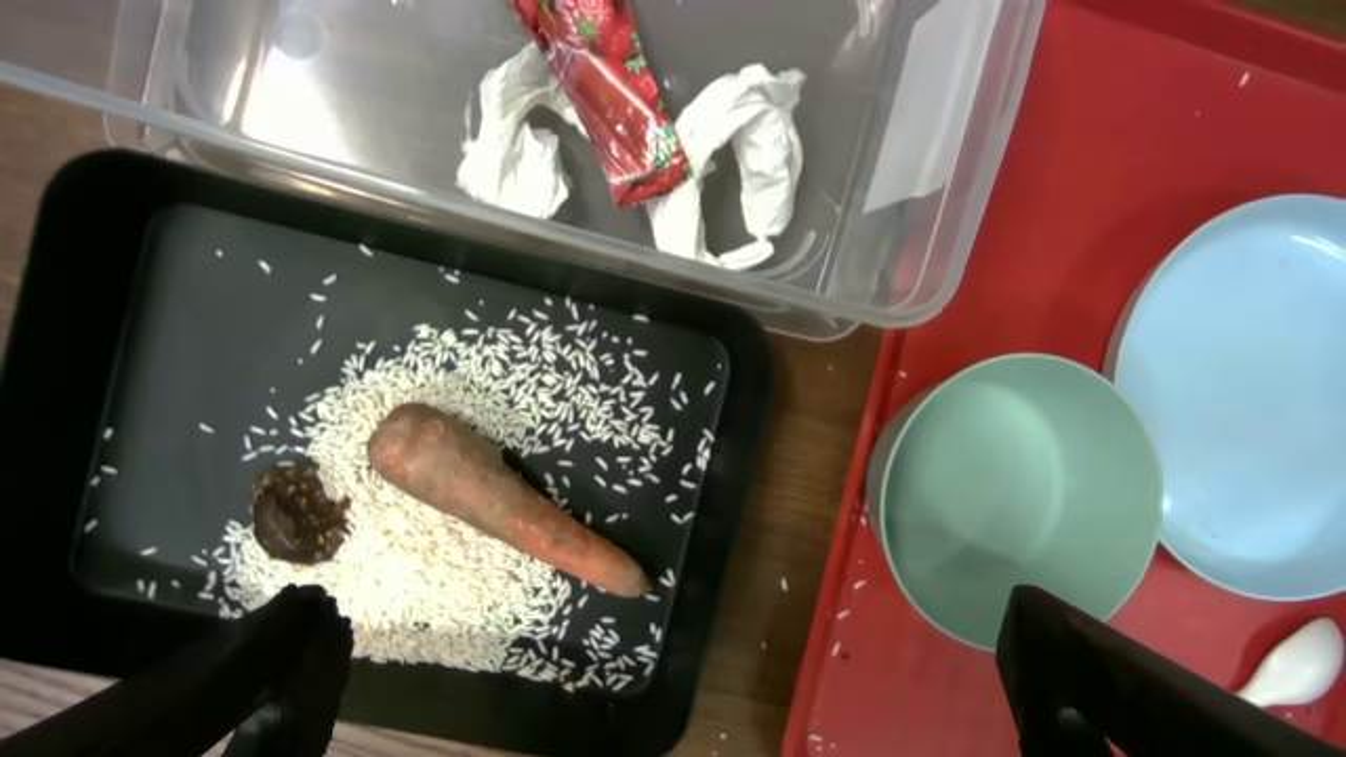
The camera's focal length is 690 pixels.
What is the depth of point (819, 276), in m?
0.299
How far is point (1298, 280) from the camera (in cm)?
32.5
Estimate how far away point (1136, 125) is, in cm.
31.6
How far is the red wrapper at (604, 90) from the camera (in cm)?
27.3
